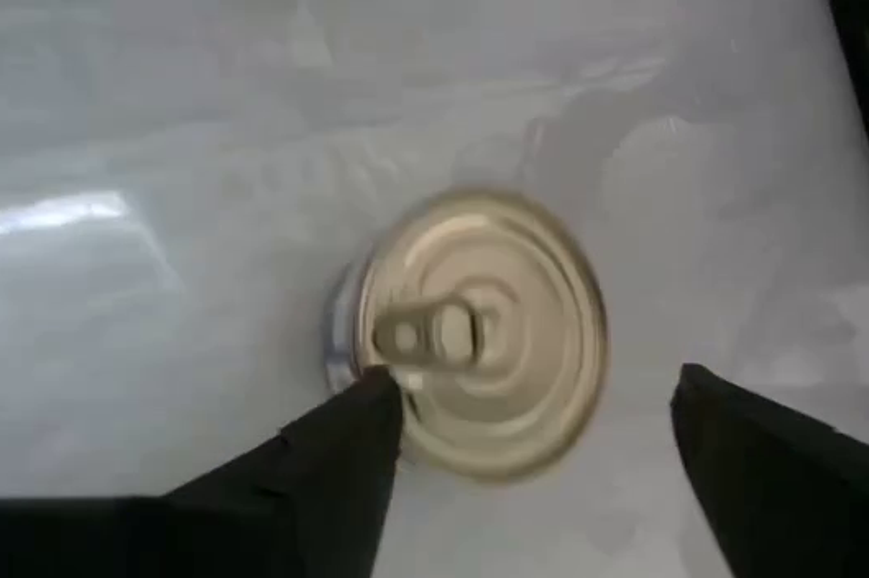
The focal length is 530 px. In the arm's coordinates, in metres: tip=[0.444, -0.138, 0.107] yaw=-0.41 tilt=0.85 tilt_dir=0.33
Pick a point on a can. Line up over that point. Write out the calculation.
Can: pixel (465, 304)
Where the gripper would land: (423, 394)
Error right in the image ~ 0.011 m
Error up in the image ~ 0.024 m
Image right, in the arm's axes = (cos(yaw), sin(yaw)) = (cos(-0.41), sin(-0.41)) = (0.917, -0.399)
Image up, in the arm's axes = (-sin(yaw), cos(yaw)) = (0.399, 0.917)
Move = error right * image right + error up * image up = 0.011 * (0.917, -0.399) + 0.024 * (0.399, 0.917) = (0.020, 0.018) m
Target = tip + move = (0.444, -0.138) + (0.020, 0.018) = (0.464, -0.120) m
Distance to move = sqrt(0.020**2 + 0.018**2) = 0.027 m
Already lined up (within 0.02 m)? 0.027 >= 0.02, so no
